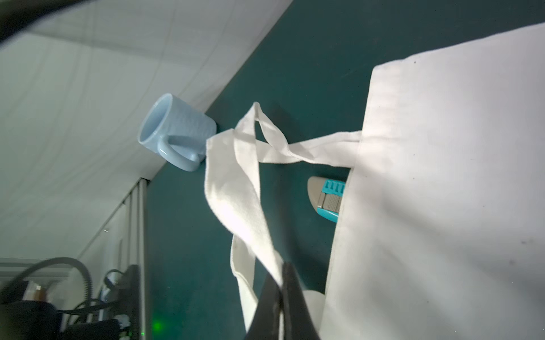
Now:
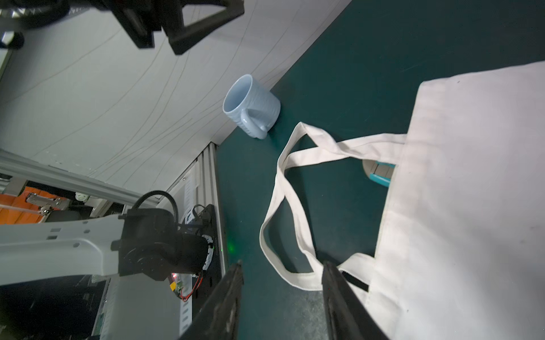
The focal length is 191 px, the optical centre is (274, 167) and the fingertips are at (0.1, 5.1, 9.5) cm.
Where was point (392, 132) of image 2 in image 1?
[346, 131]
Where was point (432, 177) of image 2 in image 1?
[393, 179]
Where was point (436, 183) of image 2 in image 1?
[397, 187]
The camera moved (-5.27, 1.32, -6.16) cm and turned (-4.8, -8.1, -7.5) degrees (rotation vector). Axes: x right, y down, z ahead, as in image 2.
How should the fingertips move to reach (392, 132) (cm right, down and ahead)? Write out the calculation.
In image 1: (346, 131)
Lens distortion: small
Without the rotation = (346, 131) rotated by (4.8, 8.1, 7.5) degrees = (386, 124)
Shift in y = 124 − 132 = -8 px, too small to triangulate
Depth by eye ≈ 25.0 cm
Right of the camera ≈ 15.4 cm
Down from the camera ≈ -4.2 cm
From the fingertips = (right, down, depth) − fingertips = (15.4, -4.2, 25.0) − (0.1, 5.1, 9.5) = (15.3, -9.3, 15.5) cm
Between the fingers? no
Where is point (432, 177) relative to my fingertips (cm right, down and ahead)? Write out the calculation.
In image 1: (393, 179)
Lens distortion: small
Without the rotation = (393, 179) rotated by (4.8, 8.1, 7.5) degrees = (432, 182)
Shift in y = 182 − 177 = 5 px, too small to triangulate
Depth by eye ≈ 19.5 cm
Right of the camera = (x − centre x) × depth ÷ focal length = (432 − 274) × 19.5 ÷ 191 = 16.1 cm
Down from the camera = (y − centre y) × depth ÷ focal length = (177 − 167) × 19.5 ÷ 191 = 1.0 cm
From the fingertips = (right, down, depth) − fingertips = (16.1, 1.0, 19.5) − (0.1, 5.1, 9.5) = (16.0, -4.1, 10.0) cm
Between the fingers? no
